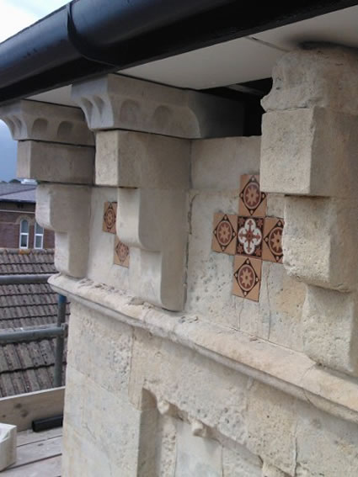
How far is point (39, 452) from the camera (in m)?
3.30
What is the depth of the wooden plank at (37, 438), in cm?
350.0
